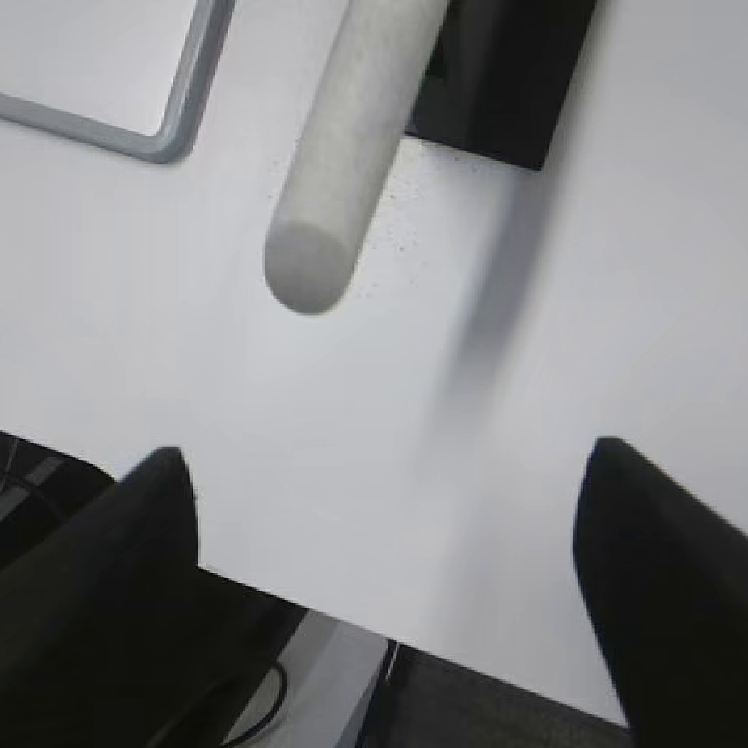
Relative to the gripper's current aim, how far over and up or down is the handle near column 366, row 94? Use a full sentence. Pointing the fingers straight at the handle near column 366, row 94 calls for a shift of 0.3 cm to the left and 5.6 cm up.
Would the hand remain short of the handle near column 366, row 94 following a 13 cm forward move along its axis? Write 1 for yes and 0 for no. 0
